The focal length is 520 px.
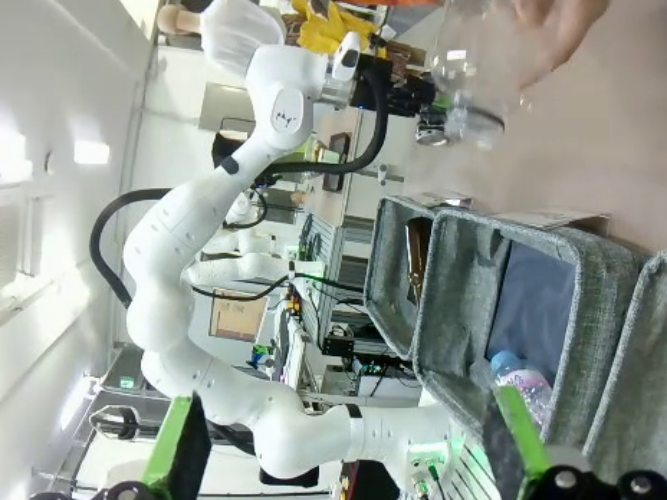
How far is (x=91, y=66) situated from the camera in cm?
387.4

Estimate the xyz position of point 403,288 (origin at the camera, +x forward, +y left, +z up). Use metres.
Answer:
(0.981, -0.132, -0.072)

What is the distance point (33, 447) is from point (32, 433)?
0.135 m

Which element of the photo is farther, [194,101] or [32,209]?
[194,101]

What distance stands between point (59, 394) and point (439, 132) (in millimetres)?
4261

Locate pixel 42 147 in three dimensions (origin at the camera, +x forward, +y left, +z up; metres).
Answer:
(3.248, 2.054, 0.739)

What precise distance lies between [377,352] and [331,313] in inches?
13.35

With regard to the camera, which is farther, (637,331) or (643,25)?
(643,25)

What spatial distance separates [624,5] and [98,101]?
4.594m

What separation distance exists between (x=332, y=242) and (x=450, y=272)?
1.748m

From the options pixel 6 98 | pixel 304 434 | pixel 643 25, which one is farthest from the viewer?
pixel 6 98

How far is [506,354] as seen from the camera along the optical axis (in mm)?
576

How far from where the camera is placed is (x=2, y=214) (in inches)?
110.01

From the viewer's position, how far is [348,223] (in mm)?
2399

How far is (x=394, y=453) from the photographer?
100.8 cm

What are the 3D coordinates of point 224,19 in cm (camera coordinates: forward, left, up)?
(232.0, 52.2, 111.8)

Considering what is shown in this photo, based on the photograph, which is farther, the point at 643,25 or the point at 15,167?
the point at 15,167

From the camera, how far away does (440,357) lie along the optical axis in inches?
27.24

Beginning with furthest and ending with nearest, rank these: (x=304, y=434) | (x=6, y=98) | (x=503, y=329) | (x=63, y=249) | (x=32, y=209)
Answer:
(x=63, y=249) > (x=32, y=209) > (x=6, y=98) > (x=304, y=434) > (x=503, y=329)

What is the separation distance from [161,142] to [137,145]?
0.293m

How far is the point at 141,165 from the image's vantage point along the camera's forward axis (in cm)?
574.1

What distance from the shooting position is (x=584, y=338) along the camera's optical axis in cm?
37.6

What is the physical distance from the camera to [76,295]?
4272mm
